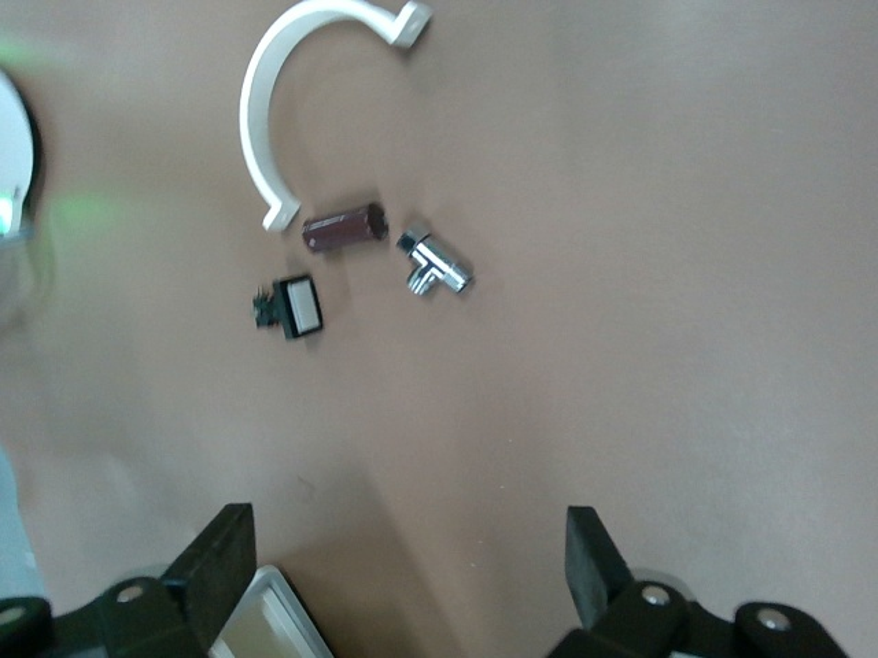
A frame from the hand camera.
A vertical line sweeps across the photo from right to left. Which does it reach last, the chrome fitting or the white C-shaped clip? The white C-shaped clip.
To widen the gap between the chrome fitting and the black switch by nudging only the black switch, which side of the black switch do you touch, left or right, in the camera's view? Right.
